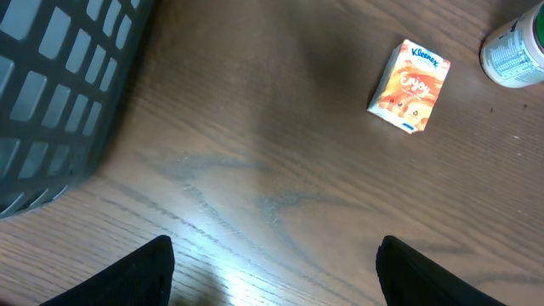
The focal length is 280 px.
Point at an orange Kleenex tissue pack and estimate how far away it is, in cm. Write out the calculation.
Position in the image: (405, 98)
Edges: (393, 124), (426, 49)
Size in the image = sqrt((426 - 393)^2 + (124 - 49)^2) = 82 px
True size ≈ 7.5 cm
Distance from the camera = focal length * true size / size in the image = 280 * 7.5 / 82 = 25.6 cm
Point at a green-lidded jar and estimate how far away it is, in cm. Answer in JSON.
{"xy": [512, 48], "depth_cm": 25.1}
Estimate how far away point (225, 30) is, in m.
0.274
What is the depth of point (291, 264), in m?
0.260
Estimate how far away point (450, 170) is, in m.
0.278
